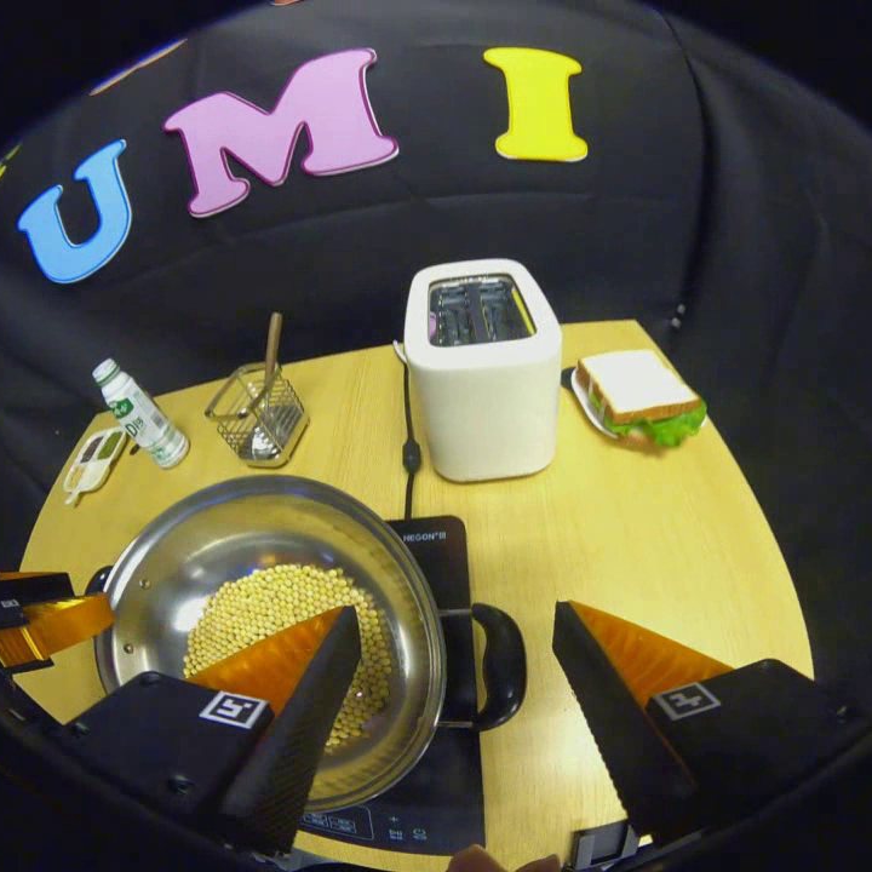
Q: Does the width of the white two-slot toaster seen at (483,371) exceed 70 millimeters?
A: yes
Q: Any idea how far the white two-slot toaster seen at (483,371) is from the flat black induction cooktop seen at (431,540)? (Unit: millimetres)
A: 150
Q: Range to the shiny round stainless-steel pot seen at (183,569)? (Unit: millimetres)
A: 240
